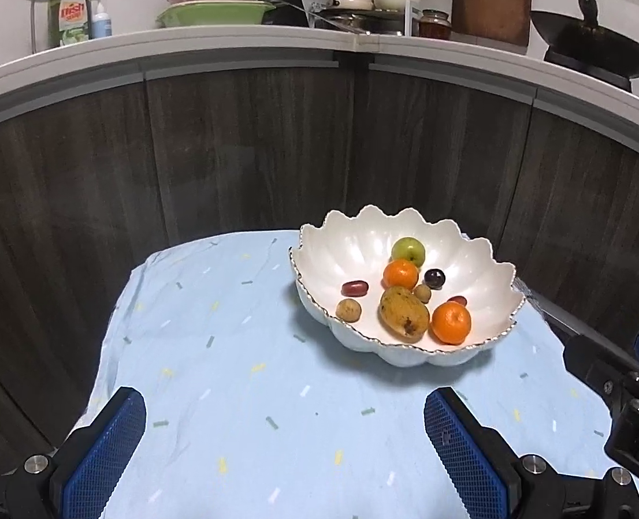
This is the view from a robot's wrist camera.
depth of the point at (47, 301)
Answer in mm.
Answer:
Its depth is about 434 millimetres.
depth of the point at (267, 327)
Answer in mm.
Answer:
Its depth is about 390 millimetres.
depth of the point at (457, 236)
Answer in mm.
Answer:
Its depth is about 487 millimetres.
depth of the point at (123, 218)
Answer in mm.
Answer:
Its depth is about 487 millimetres.
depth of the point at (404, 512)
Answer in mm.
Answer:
Its depth is about 219 millimetres.
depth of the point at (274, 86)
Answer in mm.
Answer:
Its depth is about 577 millimetres.
